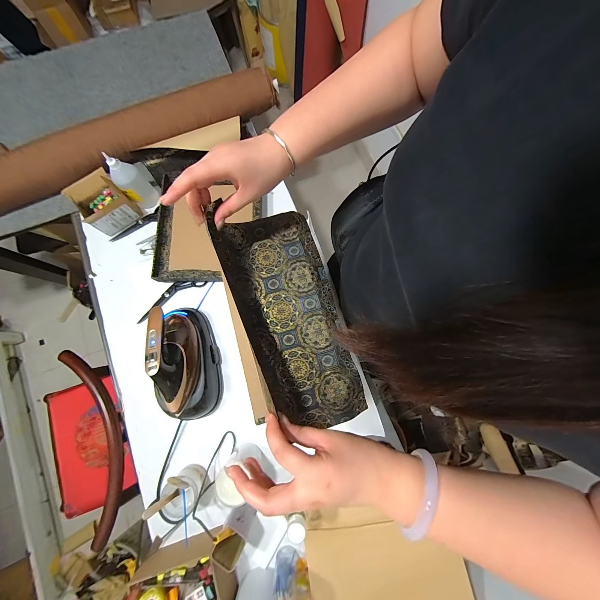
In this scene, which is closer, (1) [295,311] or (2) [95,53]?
(1) [295,311]

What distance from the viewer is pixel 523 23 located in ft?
0.476

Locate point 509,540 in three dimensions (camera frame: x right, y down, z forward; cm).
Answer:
(18.8, 21.6, 22.8)

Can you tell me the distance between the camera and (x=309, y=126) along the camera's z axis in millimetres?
325

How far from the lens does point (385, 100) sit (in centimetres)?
32.6

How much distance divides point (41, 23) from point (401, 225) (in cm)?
237.8

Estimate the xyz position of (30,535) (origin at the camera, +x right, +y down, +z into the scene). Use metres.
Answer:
(-1.277, 1.115, 1.204)

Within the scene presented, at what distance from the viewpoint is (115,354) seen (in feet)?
2.473

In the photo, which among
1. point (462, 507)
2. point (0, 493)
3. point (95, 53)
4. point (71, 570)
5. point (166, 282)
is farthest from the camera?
point (0, 493)

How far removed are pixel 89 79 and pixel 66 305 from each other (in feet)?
3.917

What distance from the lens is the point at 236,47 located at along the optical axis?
5.632 ft

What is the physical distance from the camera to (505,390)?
157 mm

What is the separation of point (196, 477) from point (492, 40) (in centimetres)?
85.9

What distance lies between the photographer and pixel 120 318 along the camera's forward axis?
0.760 m

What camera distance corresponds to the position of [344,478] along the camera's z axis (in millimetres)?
241

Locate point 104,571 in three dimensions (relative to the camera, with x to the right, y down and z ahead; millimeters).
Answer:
(-748, 1040, 972)

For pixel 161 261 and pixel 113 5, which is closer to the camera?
pixel 161 261

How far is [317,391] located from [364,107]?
394mm

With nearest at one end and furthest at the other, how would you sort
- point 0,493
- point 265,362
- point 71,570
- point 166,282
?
point 265,362, point 166,282, point 71,570, point 0,493

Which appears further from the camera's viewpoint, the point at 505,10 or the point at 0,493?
the point at 0,493

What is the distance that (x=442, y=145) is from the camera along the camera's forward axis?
0.192m

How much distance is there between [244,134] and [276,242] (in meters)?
0.683

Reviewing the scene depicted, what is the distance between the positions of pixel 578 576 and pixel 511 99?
372mm
